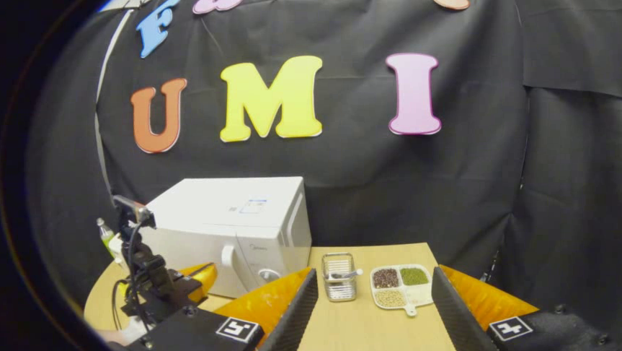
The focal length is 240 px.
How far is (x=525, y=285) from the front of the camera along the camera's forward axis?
1.487 feet

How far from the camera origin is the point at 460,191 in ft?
2.069

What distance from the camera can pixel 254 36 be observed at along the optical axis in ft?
2.083

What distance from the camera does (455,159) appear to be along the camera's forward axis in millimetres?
612

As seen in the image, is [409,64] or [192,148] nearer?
[409,64]

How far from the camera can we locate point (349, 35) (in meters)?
0.591

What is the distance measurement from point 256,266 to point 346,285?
0.740ft

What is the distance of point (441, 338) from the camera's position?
0.297 m

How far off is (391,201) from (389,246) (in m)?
0.167

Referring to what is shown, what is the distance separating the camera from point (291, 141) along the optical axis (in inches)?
27.98

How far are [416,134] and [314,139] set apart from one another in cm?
30.7

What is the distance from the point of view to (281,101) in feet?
2.260

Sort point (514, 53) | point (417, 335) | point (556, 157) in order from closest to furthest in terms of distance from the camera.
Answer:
point (417, 335), point (556, 157), point (514, 53)

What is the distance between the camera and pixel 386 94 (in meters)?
0.614

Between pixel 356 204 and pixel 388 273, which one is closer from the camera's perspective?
pixel 388 273

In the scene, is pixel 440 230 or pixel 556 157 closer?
pixel 556 157

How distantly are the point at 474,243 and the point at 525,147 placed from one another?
0.451 meters

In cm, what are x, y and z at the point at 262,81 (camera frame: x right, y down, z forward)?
(-17.1, -33.6, 68.1)

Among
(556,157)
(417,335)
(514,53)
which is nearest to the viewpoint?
(417,335)

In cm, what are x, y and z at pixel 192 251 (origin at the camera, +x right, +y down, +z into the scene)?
(-26.2, 17.2, 41.7)

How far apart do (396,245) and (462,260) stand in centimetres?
32.5

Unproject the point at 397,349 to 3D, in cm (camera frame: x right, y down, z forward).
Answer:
(13.9, 38.7, 30.3)

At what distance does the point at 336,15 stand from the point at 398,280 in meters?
0.904
